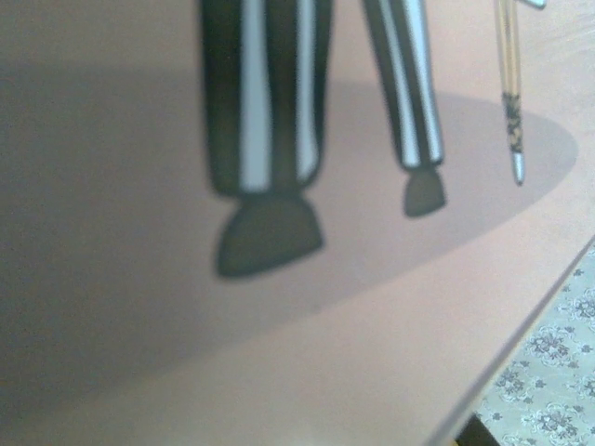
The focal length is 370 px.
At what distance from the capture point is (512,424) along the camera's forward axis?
0.56 meters

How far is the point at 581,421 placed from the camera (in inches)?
20.68

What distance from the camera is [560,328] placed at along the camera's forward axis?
0.56m

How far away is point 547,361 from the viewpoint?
0.56m

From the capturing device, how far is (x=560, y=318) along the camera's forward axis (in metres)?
0.56

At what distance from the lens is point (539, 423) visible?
545 millimetres

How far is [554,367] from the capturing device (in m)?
0.55
